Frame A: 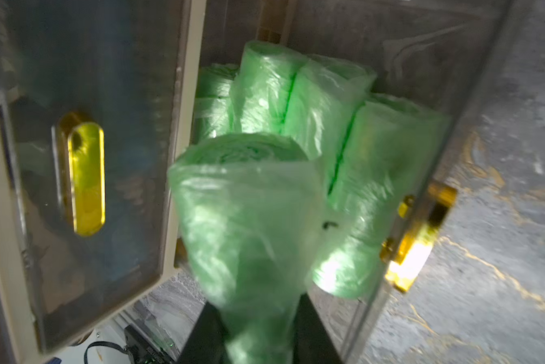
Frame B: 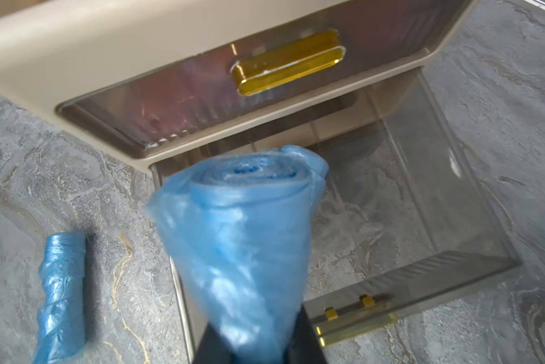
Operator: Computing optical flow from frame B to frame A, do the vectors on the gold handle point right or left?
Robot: Left
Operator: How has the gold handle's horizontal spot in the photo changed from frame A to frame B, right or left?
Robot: Right
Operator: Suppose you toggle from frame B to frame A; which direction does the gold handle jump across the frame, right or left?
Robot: Left
